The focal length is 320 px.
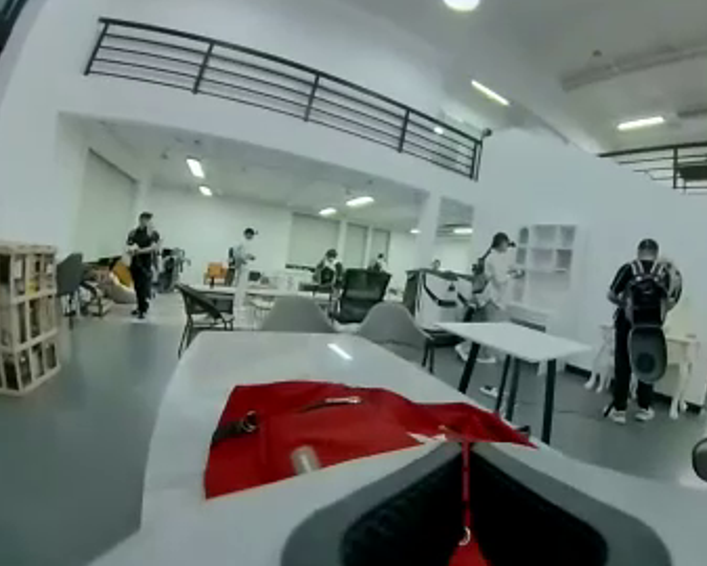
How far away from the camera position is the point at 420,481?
76 millimetres

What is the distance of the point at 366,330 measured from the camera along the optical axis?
2030 mm

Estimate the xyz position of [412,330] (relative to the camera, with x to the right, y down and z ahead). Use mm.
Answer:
(381, 317, 2088)

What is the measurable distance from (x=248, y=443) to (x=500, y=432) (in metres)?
0.423

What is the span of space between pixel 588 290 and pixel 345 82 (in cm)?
424.8

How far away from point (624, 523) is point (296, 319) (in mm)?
1832

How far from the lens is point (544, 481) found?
0.063 meters

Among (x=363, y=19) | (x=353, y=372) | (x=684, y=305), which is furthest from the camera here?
(x=363, y=19)

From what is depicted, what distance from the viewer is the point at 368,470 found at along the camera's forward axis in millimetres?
84

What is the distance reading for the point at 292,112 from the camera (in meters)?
4.062

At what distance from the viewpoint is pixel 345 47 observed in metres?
4.116

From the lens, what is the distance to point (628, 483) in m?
0.048

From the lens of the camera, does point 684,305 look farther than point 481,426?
Yes

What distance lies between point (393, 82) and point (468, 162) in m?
1.848

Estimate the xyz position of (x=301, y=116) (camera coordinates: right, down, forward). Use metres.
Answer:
(-0.781, -2.175, 4.103)

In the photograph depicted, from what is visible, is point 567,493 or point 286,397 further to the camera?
point 286,397

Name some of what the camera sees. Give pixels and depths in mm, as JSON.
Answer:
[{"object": "bag", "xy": [326, 428], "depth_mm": 351}]

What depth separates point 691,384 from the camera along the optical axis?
1.857m
